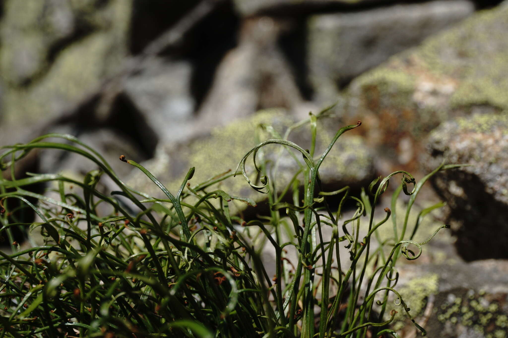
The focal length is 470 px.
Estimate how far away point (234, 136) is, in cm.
35.7
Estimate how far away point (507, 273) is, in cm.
25.1
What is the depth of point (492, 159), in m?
0.257
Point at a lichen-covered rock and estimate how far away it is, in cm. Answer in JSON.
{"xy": [245, 140], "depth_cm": 35.2}
